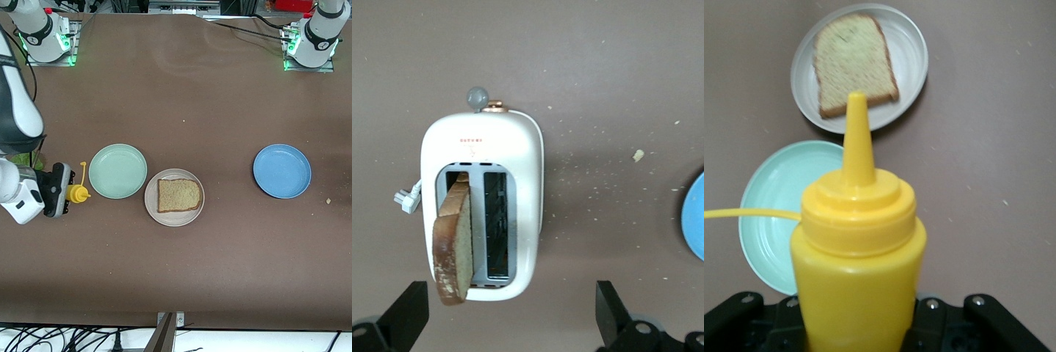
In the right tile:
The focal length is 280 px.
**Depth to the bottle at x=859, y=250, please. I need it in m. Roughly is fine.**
0.08 m

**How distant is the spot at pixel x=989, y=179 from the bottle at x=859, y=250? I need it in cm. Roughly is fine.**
30 cm

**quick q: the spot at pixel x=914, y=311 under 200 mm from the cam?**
Yep

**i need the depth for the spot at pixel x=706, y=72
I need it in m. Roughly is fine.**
0.50 m

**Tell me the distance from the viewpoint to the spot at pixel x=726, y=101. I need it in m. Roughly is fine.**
0.48 m

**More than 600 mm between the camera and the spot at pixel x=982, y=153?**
Nope

